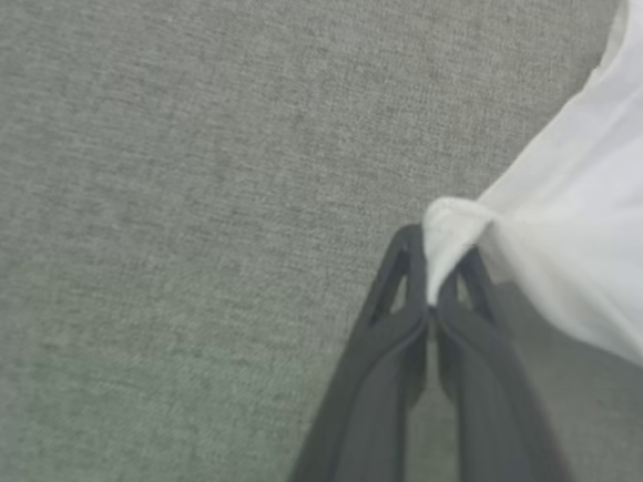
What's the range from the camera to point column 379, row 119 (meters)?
0.146
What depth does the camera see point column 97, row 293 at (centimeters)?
13.6
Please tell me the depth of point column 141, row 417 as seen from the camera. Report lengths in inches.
5.0
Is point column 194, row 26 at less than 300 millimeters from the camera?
yes
